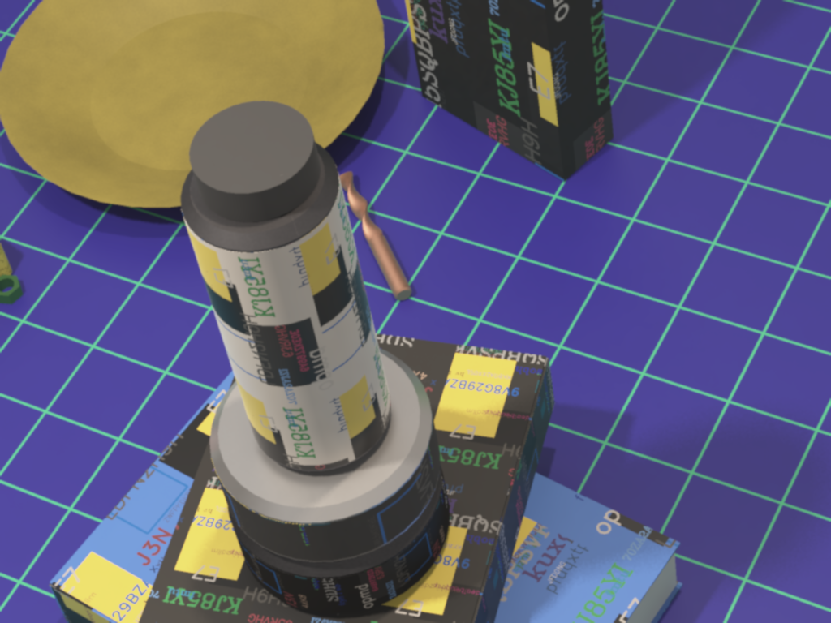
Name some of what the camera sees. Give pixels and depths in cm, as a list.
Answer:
- nut [11,293]: 104.0 cm
- can [295,324]: 71.9 cm

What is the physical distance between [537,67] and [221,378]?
0.678ft

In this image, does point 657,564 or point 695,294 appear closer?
point 657,564

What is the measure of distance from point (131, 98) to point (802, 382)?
387mm

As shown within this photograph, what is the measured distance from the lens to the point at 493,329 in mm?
996

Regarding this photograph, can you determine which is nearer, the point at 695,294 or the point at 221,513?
the point at 221,513

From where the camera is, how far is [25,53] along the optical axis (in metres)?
1.12

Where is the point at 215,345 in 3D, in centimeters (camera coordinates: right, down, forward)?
(-9.5, 1.6, 101.1)

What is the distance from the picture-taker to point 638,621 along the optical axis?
0.87 metres

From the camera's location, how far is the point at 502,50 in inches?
39.68

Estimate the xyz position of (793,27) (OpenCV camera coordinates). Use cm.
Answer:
(19.3, -14.5, 109.4)

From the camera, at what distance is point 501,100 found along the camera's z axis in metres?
1.04

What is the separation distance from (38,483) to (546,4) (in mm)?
316

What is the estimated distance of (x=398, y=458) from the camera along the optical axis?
790mm

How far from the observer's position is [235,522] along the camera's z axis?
827mm

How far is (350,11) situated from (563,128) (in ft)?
0.52

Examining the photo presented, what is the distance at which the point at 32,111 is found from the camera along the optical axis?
1.10 m
